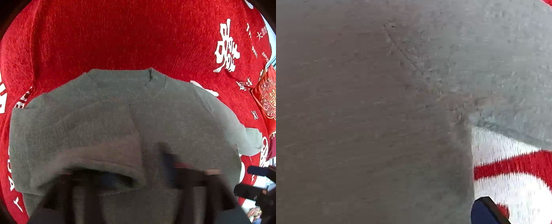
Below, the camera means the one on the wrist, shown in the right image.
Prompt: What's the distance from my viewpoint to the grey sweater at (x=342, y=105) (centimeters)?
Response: Approx. 16.6 cm.

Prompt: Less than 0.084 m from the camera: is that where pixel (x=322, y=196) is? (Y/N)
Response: N.

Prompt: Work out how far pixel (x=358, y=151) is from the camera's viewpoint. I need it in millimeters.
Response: Approx. 156 mm.

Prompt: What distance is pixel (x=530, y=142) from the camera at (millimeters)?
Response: Approx. 156 mm.

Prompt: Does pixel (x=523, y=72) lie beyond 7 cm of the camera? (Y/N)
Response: Y.

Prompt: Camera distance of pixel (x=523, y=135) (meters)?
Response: Approx. 0.156 m.

